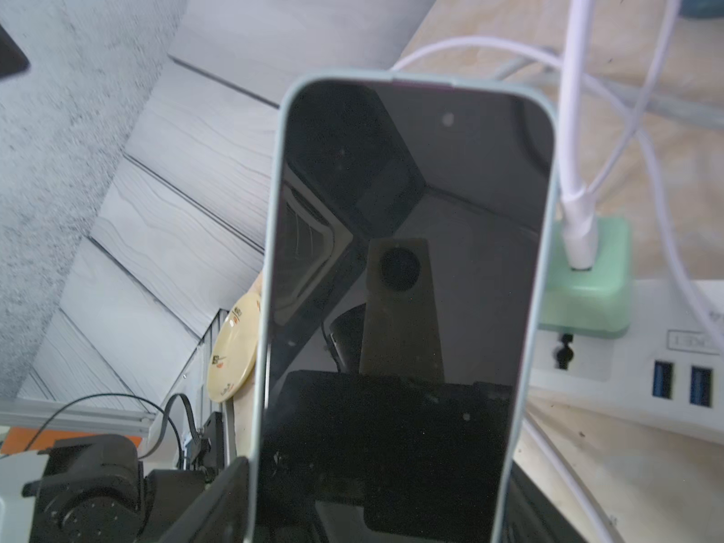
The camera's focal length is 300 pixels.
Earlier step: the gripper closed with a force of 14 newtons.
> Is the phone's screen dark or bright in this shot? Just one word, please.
Dark
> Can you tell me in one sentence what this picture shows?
A smartphone with a dark, reflective screen is held up in front of a cluttered surface with a white power strip, a green plug adapter and white cables.
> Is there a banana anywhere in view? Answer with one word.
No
> Please compare the phone near (405, 282) and point (13, 313) and say which is nearer to the camera. Reply in plain English.
The phone near (405, 282), I think.
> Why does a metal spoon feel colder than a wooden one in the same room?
Metal conducts heat away from your hand faster than wood does.
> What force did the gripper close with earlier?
The gripper closed with a force of 14 newtons.
> Say the depth of point (145, 176). Answer in mm. Reply in plain English.
Maybe 458 mm.
